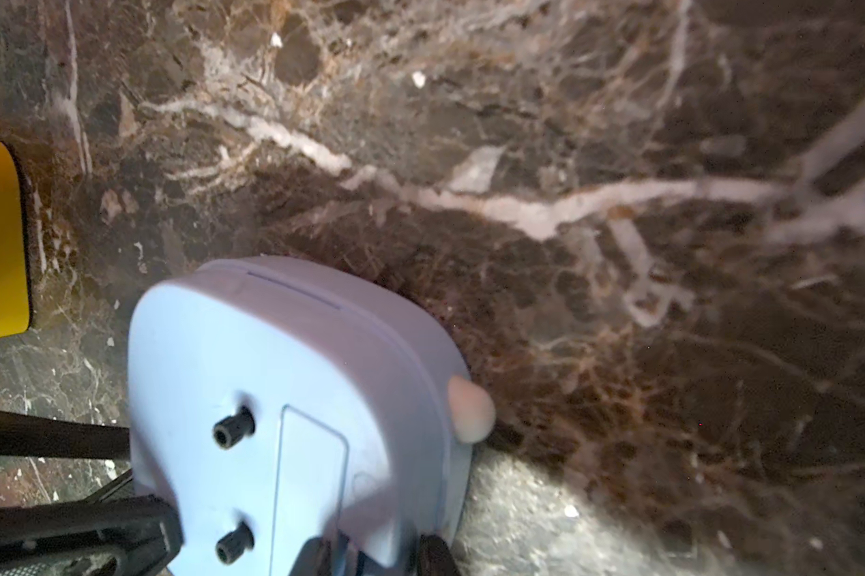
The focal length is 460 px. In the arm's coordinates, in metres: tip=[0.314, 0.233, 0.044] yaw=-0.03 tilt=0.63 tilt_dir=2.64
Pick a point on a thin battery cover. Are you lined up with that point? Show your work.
Thin battery cover: at (310, 476)
Where the gripper would land if lowered straight down: (373, 556)
Error right in the image ≈ -0.012 m
Error up in the image ≈ 0.016 m
Image right, in the arm's axes = (cos(yaw), sin(yaw)) = (cos(-0.03), sin(-0.03)) = (1.000, -0.030)
Image up, in the arm's axes = (-sin(yaw), cos(yaw)) = (0.030, 1.000)
Move = error right * image right + error up * image up = -0.012 * (1.000, -0.030) + 0.016 * (0.030, 1.000) = (-0.012, 0.016) m
New position = tip + move = (0.314, 0.233) + (-0.012, 0.016) = (0.302, 0.249) m
Distance to move = sqrt((-0.012)^2 + 0.016^2) = 0.02000 m
Lined up (within 0.02 m)? 0.02000 >= 0.02, so no
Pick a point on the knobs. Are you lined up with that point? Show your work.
Knobs: at (232, 427)
Where the gripper would land if lowered straight down: (373, 556)
Error right in the image ≈ -0.029 m
Error up in the image ≈ 0.023 m
Image right, in the arm's axes = (cos(yaw), sin(yaw)) = (cos(-0.03), sin(-0.03)) = (1.000, -0.030)
Image up, in the arm's axes = (-sin(yaw), cos(yaw)) = (0.030, 1.000)
Move = error right * image right + error up * image up = -0.029 * (1.000, -0.030) + 0.023 * (0.030, 1.000) = (-0.028, 0.024) m
New position = tip + move = (0.314, 0.233) + (-0.028, 0.024) = (0.286, 0.257) m
Distance to move = sqrt((-0.028)^2 + 0.024^2) = 0.037 m
Lined up (within 0.02 m)? 0.037 >= 0.02, so no
